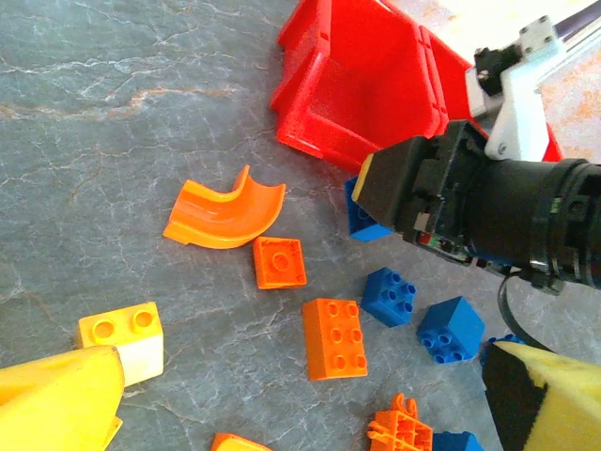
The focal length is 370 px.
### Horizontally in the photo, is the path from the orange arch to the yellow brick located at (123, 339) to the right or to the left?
Left.

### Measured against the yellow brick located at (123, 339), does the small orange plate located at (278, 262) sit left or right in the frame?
Right.

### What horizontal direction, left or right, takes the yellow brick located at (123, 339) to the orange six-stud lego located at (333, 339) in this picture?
Right.

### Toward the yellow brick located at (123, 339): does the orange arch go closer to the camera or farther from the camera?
Closer.

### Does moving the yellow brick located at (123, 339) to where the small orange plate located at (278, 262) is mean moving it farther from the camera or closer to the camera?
Farther.

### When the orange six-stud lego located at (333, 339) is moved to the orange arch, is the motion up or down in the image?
Up.

